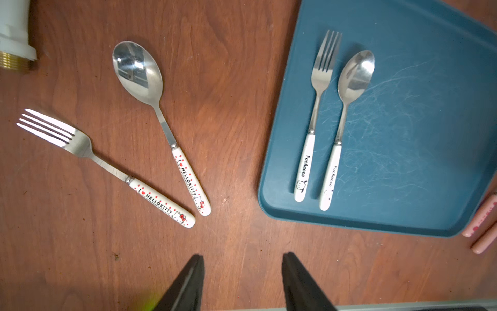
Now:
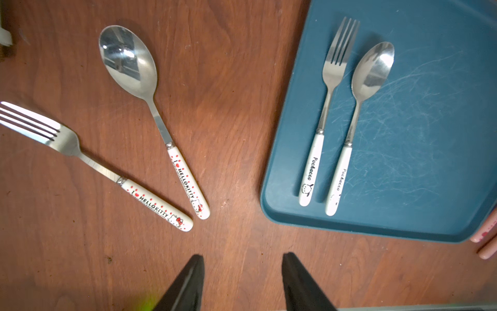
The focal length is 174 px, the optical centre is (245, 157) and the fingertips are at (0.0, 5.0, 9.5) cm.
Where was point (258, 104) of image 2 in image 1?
[253, 107]
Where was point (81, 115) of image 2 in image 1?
[94, 120]
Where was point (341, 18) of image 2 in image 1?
[325, 30]
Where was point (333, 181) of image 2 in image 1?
[325, 178]
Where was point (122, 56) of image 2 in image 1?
[132, 67]
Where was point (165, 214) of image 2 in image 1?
[169, 211]
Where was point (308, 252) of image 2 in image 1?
[305, 248]
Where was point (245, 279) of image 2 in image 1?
[245, 276]
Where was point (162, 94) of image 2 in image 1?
[167, 100]
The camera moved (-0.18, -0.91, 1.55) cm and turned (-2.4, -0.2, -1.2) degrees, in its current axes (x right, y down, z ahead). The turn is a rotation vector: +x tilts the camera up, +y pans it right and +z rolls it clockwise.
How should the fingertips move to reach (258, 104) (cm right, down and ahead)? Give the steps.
Same point in image 1: (253, 107)
Lens distortion: small
Without the rotation = (253, 107) rotated by (2.4, 0.2, 1.2) degrees = (255, 99)
Shift in y = 99 - 104 = -5 px, too small to triangulate
Depth by eye ~ 17.8 cm
Right of the camera ~ 1.3 cm
Down from the camera ~ -5.1 cm
Offset = (right, down, depth) - fingertips = (1.3, -5.1, 17.8) - (0.0, 5.0, 9.5) = (1.3, -10.1, 8.3) cm
Between the fingers? no
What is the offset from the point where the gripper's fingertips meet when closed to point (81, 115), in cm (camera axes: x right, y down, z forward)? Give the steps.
Same point in image 1: (94, 120)
Lens distortion: small
Without the rotation = (94, 120) rotated by (2.4, 0.2, 1.2) degrees = (94, 109)
Shift in x = 94 - 81 = 13 px
Pixels from centre = 94 - 245 = -151 px
Depth = (focal length * move right - pixels from centre * move ahead) / shift = (174 * (-0.18) - (-151) * 1.55) / 13 = (-31.32 - (-234.05)) / 13 = 202.73 / 13 = 15.6 cm
Right of the camera ~ -14.7 cm
Down from the camera ~ -3.6 cm
Offset = (right, down, depth) - fingertips = (-14.7, -3.6, 15.6) - (0.0, 5.0, 9.5) = (-14.7, -8.6, 6.1) cm
Between the fingers? no
